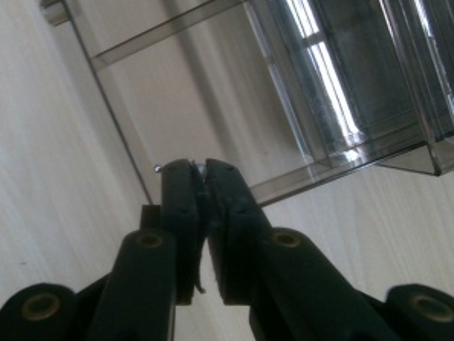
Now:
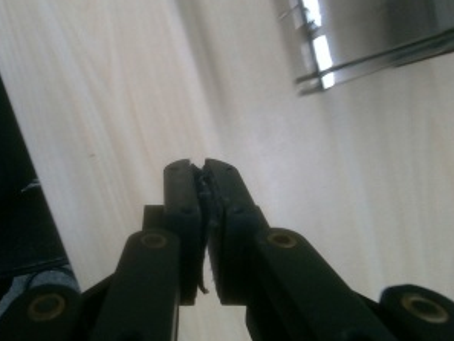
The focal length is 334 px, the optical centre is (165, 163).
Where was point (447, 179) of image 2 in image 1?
[388, 263]
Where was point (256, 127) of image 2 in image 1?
hidden
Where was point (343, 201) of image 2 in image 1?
hidden
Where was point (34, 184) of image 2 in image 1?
hidden
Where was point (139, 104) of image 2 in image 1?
[66, 218]
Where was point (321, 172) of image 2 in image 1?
hidden
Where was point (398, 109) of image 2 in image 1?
[326, 199]
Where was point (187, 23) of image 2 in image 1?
[102, 138]
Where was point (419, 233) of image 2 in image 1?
hidden
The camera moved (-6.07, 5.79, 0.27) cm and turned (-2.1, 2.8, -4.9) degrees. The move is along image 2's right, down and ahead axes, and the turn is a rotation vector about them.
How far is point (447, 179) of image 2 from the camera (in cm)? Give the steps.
In image 1: (388, 263)
Lens distortion: small
Corrected for the turn = (388, 263) rotated by (2.1, -2.8, 4.9) degrees = (355, 264)
Parallax in x = 355 - 447 = -92 px
Pixels from centre = 355 - 165 = 190 px
Depth = (focal length * move right - pixels from centre * move ahead) / parallax = (334 * (-6.07) - 190 * 0.27) / (-92) = (-2027.38 - 51.3) / (-92) = -2078.68 / (-92) = 22.6 cm
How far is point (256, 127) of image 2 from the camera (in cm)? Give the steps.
In image 1: hidden, so can't triangulate
Estimated depth ≈ 21.2 cm
